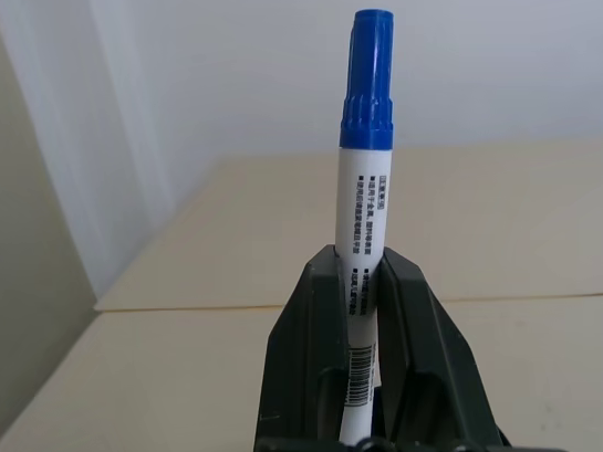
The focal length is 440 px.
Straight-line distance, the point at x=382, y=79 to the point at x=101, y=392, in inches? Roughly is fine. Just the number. 15
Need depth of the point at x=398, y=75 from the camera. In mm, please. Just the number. 833
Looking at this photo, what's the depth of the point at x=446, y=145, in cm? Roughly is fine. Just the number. 87
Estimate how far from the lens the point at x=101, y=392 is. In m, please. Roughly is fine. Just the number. 0.39
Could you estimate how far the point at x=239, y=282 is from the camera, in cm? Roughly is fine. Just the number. 53
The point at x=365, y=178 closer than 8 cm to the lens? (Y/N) N.
